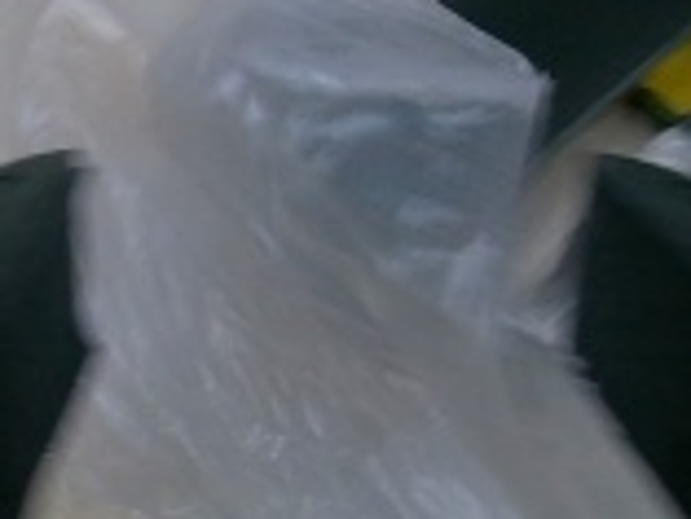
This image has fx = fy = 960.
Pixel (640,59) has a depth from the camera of 18 centimeters.
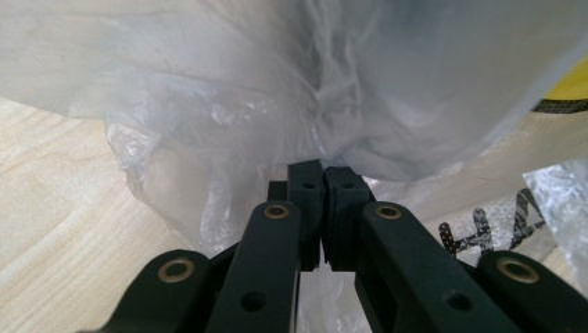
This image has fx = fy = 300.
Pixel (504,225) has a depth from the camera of 10 centimeters.
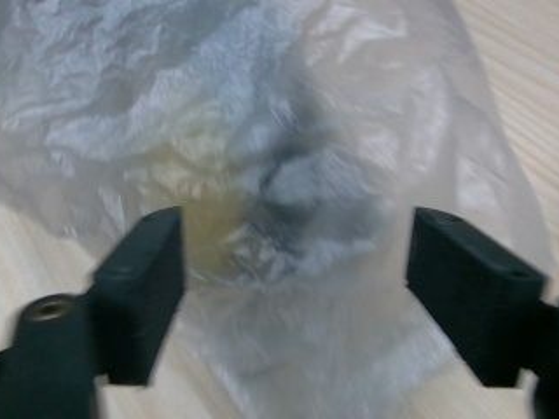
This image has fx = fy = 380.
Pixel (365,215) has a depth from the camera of 20 centimeters.
